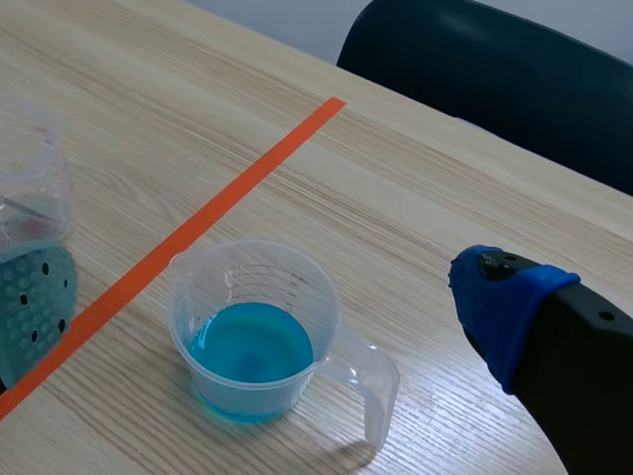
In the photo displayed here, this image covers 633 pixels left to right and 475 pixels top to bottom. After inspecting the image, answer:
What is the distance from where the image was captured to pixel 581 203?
19.06 inches

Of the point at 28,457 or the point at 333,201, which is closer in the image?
the point at 28,457

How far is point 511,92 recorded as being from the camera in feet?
1.895

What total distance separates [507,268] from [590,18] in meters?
1.625

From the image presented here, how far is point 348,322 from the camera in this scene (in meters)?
0.350

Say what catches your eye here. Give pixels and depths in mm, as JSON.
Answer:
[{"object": "blue-liquid cup", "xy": [250, 346], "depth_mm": 307}]

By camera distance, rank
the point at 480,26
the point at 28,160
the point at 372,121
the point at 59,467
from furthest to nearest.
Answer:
the point at 480,26
the point at 372,121
the point at 28,160
the point at 59,467

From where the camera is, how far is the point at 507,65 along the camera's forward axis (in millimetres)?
574

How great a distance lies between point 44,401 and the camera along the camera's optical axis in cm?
28.0

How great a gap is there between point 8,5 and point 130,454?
592mm

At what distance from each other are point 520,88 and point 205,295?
482 mm

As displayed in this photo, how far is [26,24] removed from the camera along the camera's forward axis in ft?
1.814

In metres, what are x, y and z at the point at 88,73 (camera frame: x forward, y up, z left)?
(0.506, 0.182, 0.252)

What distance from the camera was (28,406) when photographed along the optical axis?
277 mm

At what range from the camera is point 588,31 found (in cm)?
140.5

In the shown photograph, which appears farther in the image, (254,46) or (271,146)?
(254,46)

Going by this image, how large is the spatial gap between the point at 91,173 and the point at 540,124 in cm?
50.9

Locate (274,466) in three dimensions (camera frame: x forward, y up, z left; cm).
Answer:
(27.6, -14.0, 2.6)
